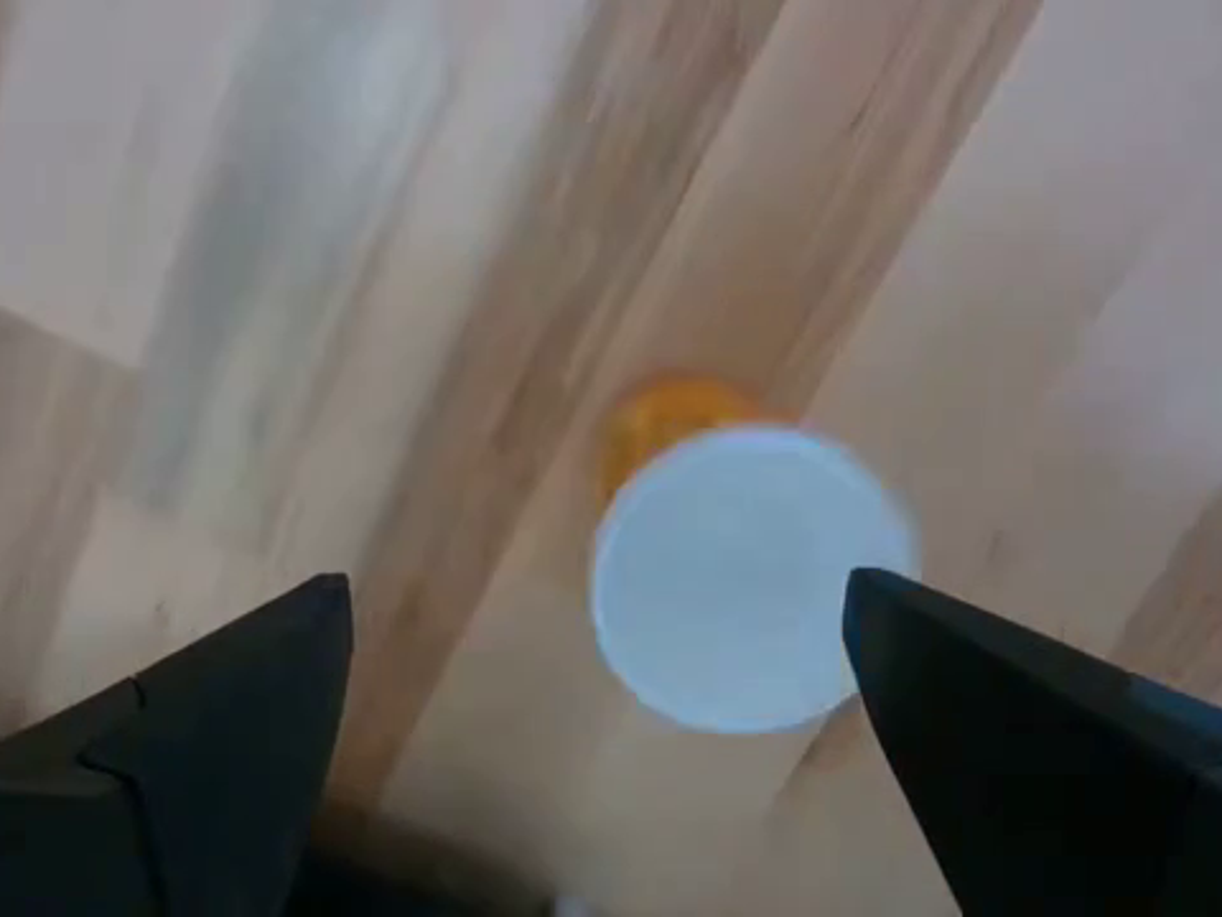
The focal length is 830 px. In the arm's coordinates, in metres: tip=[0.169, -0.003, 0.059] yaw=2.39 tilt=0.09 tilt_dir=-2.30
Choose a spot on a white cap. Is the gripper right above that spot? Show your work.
White cap: pixel (749, 574)
Where the gripper would land: (597, 601)
Offset right in the image ~ 0.021 m
Offset up in the image ~ 0.003 m
Image right, in the arm's axes = (cos(yaw), sin(yaw)) = (cos(2.39), sin(2.39)) = (-0.731, 0.683)
Image up, in the arm's axes = (-sin(yaw), cos(yaw)) = (-0.683, -0.731)
Move = offset right * image right + offset up * image up = 0.021 * (-0.731, 0.683) + 0.003 * (-0.683, -0.731) = (-0.017, 0.012) m
Target = tip + move = (0.169, -0.003) + (-0.017, 0.012) = (0.152, 0.009) m
Distance to move = sqrt((-0.017)**2 + 0.012**2) = 0.021 m
Lined up (within 0.02 m)? 0.021 >= 0.02, so no
